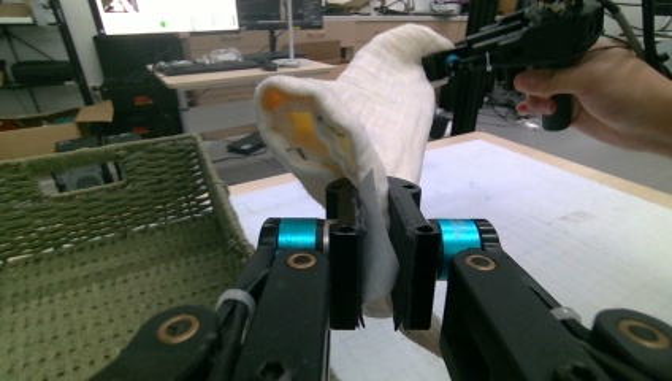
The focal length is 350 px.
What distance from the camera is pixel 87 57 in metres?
2.55

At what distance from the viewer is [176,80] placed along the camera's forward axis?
1435 mm

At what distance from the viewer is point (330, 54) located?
2797 mm

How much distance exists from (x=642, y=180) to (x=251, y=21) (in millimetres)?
2485

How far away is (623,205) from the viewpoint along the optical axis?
505 millimetres

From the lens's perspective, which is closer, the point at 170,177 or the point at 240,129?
the point at 170,177

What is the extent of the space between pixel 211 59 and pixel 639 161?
2825 mm

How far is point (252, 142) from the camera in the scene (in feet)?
8.20

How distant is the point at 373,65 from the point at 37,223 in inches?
15.80

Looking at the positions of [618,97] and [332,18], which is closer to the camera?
[618,97]

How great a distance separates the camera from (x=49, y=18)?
7.560 ft

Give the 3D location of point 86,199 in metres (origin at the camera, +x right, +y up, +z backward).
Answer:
(-0.289, -0.010, -0.395)

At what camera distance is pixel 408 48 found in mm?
308

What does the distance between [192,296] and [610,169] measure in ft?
9.03

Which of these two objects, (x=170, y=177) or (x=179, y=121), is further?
(x=179, y=121)

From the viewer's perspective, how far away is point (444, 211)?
19.33 inches

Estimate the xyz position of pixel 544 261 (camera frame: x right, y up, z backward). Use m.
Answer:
(0.240, -0.081, -0.395)
